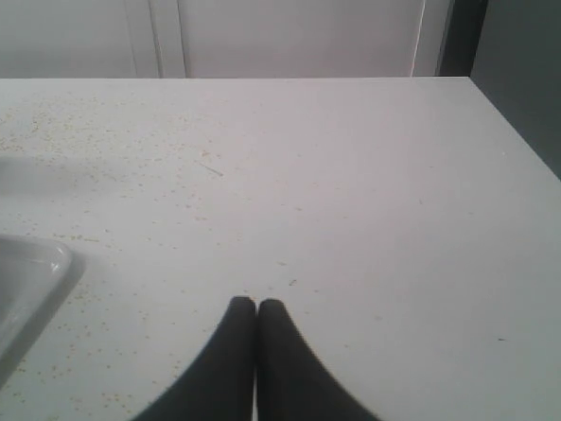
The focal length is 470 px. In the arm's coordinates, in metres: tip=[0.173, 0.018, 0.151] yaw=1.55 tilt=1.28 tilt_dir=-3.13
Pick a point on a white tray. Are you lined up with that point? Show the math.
White tray: pixel (12, 283)
Spot straight below the gripper: below the image
Error right in the image ≈ -0.198 m
Error up in the image ≈ 0.177 m
Image right, in the arm's axes = (cos(yaw), sin(yaw)) = (cos(1.55), sin(1.55)) = (0.021, 1.000)
Image up, in the arm's axes = (-sin(yaw), cos(yaw)) = (-1.000, 0.021)
Move = error right × image right + error up × image up = -0.198 × (0.021, 1.000) + 0.177 × (-1.000, 0.021) = (-0.181, -0.194) m
Goal = tip + move = (0.173, 0.018) + (-0.181, -0.194) = (-0.008, -0.176) m
Length of the move = √((-0.181)² + (-0.194)²) = 0.265 m
Lined up (within 0.02 m)? 0.265 ≥ 0.02, so no
